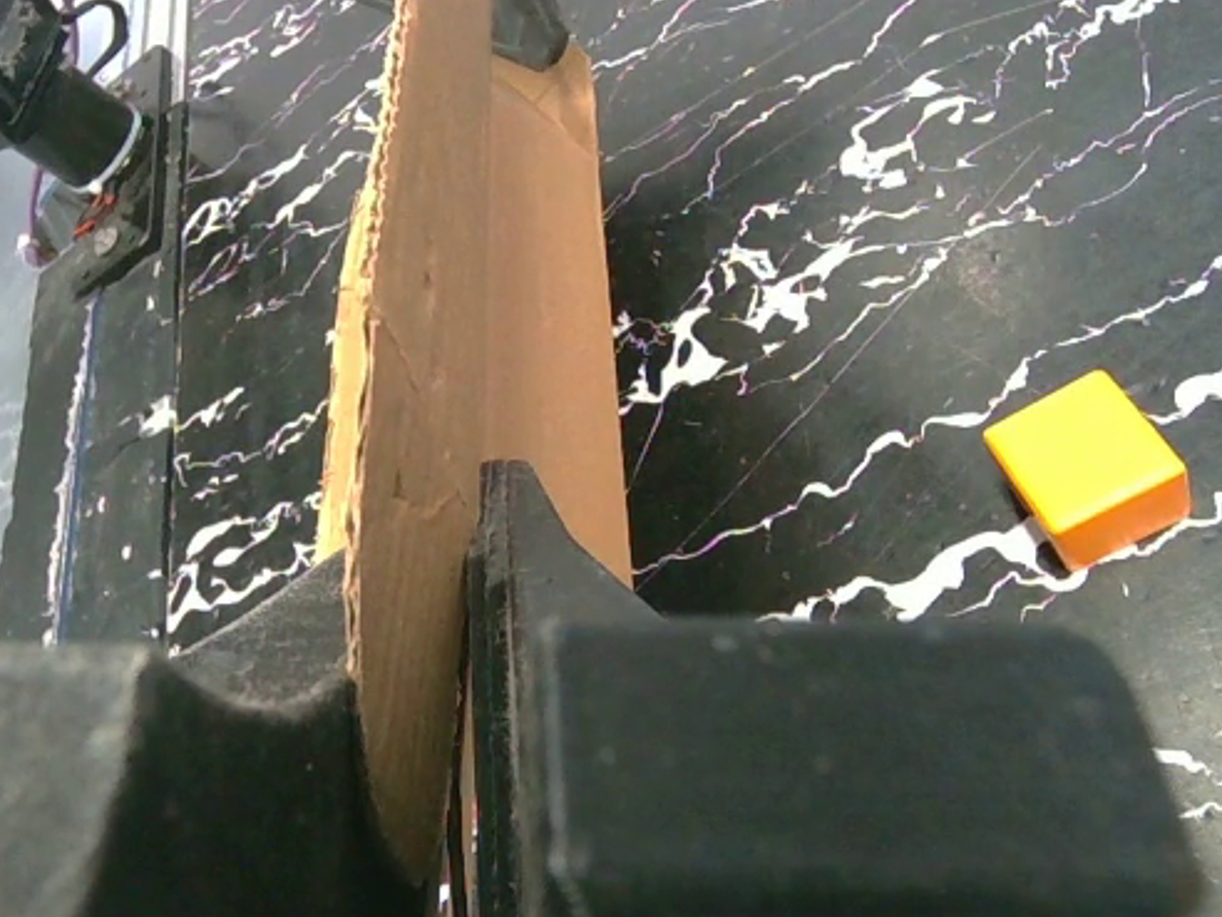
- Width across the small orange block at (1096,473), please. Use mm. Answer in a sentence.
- The width across the small orange block at (1096,473) works out to 29 mm.
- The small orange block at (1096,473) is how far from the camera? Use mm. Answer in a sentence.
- The camera sees the small orange block at (1096,473) at a depth of 203 mm.
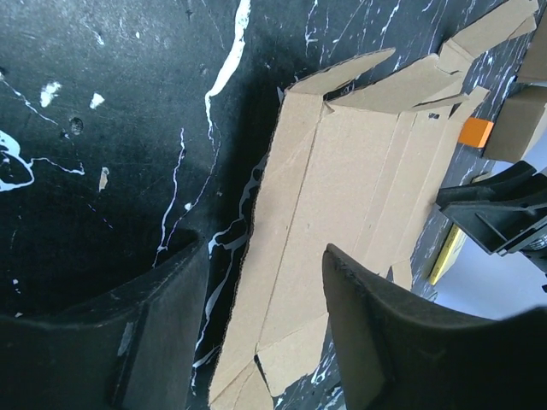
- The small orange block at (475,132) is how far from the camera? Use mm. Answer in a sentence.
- The camera sees the small orange block at (475,132) at a depth of 361 mm.
